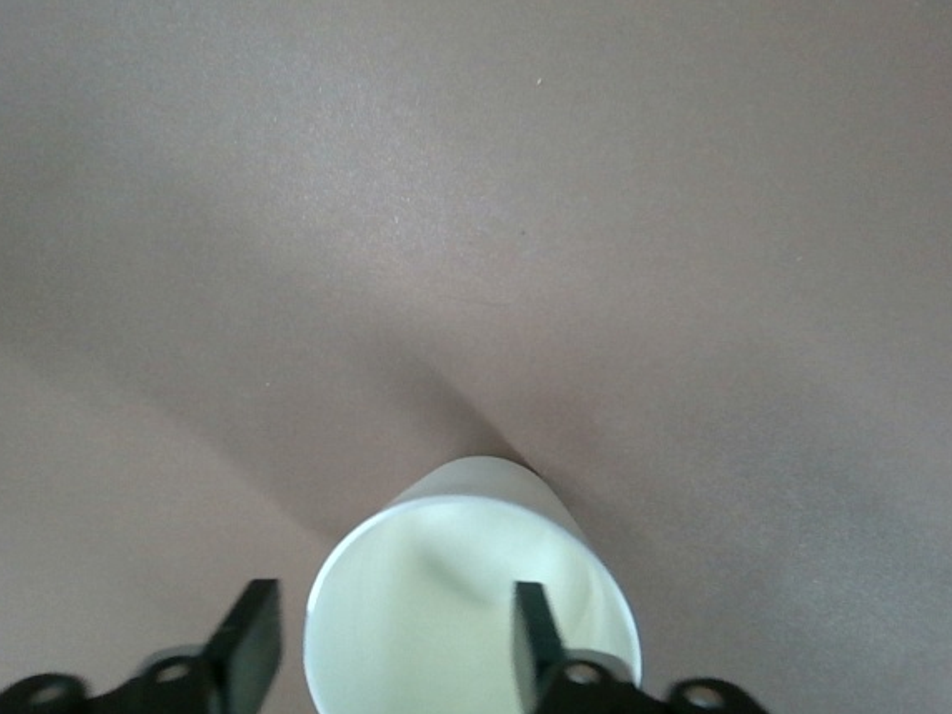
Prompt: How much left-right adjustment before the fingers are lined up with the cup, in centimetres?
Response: Right by 0.3 cm.

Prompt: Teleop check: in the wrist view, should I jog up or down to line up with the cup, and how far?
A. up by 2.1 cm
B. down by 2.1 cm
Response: B. down by 2.1 cm

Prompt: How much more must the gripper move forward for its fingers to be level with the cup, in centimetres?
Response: 2.1 cm.

